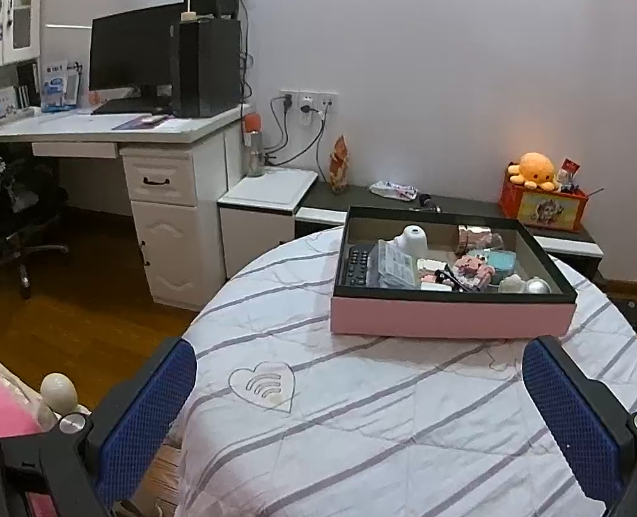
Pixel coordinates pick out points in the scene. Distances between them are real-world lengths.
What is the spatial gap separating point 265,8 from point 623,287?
2208 millimetres

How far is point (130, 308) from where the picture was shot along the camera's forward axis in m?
1.529

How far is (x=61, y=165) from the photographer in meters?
2.027

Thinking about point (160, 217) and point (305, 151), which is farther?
point (305, 151)

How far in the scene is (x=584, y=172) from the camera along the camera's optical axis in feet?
4.660

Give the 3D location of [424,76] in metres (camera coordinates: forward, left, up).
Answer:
(1.403, -0.412, 0.720)

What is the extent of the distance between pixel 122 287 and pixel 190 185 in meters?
0.717

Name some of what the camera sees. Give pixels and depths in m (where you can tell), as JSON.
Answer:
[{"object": "silver ball", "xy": [540, 285], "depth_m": 0.419}, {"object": "teal case", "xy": [498, 260], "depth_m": 0.496}, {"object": "clear case", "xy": [396, 271]}, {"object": "box", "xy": [455, 316], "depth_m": 0.407}, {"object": "round desk", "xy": [366, 444], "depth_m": 0.312}, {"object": "remote", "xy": [356, 266]}]

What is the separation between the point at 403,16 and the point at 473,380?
1.422m

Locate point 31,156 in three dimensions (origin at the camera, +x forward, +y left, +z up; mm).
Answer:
(1436, 1354, 430)

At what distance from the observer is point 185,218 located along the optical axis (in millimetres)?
1325

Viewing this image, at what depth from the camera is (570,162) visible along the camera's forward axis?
1391 mm

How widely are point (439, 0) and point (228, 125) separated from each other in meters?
0.963

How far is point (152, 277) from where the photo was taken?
1.506m

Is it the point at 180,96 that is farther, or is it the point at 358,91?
the point at 358,91

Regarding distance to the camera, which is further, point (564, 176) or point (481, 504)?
point (564, 176)

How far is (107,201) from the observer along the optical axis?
208.2cm

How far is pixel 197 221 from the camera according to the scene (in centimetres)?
132.5
